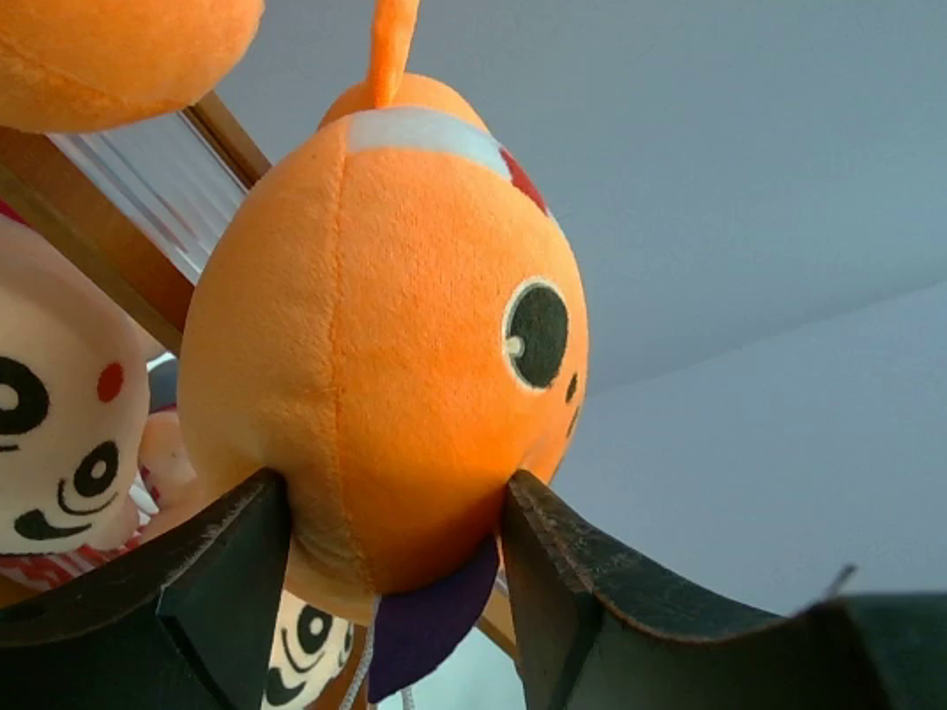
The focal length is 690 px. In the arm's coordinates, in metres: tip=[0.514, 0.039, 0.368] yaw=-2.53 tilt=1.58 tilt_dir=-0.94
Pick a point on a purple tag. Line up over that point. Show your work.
Purple tag: at (423, 626)
Going straight down, the gripper lands at: (394, 477)
Gap right in the picture ≈ 0.011 m
Gap up in the picture ≈ -0.030 m
Picture right, in the arm's axes = (cos(yaw), sin(yaw)) = (cos(-2.53), sin(-2.53)) = (-0.819, -0.574)
Picture up, in the arm's axes = (-sin(yaw), cos(yaw)) = (0.574, -0.819)
Move = gap right · picture right + gap up · picture up = 0.011 · (-0.819, -0.574) + (-0.030) · (0.574, -0.819) = (-0.026, 0.018) m
New position = tip + move = (0.514, 0.039) + (-0.026, 0.018) = (0.488, 0.057) m
Length of the move = √((-0.026)² + 0.018²) = 0.032 m
Lined up already (within 0.02 m)? 0.032 ≥ 0.02, so no
